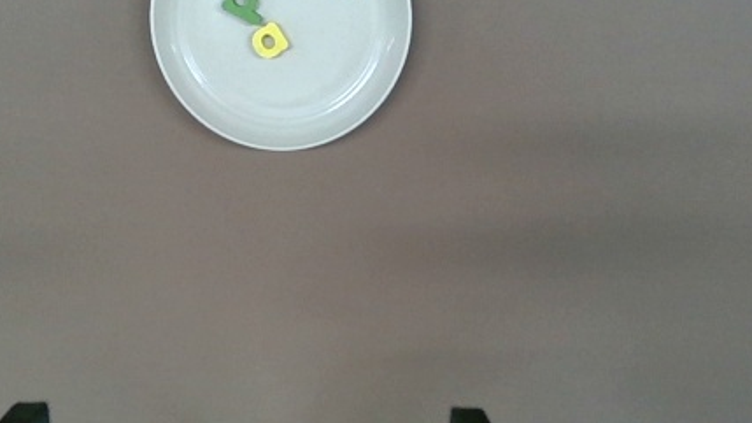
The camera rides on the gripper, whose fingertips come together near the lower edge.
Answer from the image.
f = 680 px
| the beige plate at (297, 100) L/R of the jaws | Right |
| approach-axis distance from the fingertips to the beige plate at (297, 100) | 40.0 cm |
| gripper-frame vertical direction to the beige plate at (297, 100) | Up |
